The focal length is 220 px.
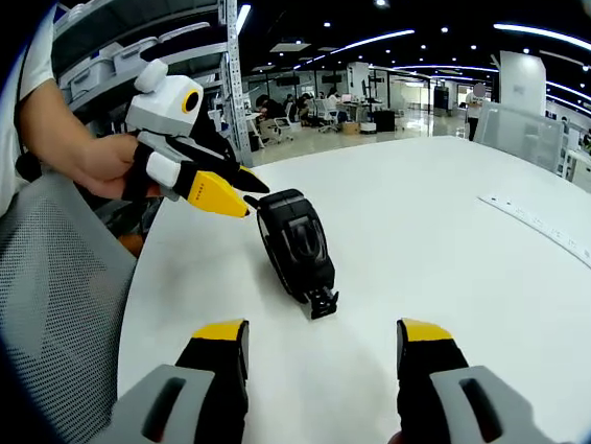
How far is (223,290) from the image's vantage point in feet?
0.715

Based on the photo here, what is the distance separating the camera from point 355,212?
1.040 feet

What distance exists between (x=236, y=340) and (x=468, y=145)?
0.954m

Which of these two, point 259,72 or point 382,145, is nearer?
point 382,145

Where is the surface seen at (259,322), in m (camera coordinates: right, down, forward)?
(-0.033, 0.088, 0.181)

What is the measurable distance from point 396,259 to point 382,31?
18.782ft

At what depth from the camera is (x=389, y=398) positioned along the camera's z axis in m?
0.104

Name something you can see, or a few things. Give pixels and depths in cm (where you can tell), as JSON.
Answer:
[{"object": "case", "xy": [298, 239], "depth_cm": 17.2}, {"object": "grey mesh chair", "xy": [57, 307]}]

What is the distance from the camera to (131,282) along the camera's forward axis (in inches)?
10.00

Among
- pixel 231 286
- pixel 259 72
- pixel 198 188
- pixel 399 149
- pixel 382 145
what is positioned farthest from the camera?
pixel 259 72

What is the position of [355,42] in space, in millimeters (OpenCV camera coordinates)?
(1398, -4573, 4107)

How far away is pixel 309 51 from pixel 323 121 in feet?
7.415

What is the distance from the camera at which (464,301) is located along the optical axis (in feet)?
0.503

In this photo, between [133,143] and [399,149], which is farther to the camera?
[399,149]

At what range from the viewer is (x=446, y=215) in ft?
0.900

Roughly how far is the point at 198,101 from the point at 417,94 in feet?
20.336

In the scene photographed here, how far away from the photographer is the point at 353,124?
413.6cm

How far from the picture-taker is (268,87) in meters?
5.091
